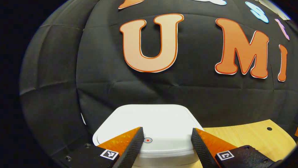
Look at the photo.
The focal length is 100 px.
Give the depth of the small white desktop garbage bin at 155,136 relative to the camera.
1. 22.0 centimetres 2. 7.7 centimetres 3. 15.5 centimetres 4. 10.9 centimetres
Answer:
3
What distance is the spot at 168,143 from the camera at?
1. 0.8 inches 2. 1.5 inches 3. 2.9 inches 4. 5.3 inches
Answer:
4
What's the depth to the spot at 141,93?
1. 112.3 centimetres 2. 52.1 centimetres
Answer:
2
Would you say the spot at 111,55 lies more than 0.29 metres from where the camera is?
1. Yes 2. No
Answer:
1
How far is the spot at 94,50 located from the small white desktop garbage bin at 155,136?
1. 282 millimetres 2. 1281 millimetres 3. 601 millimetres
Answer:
3
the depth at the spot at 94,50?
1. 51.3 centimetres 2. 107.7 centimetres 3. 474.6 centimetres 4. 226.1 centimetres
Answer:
1
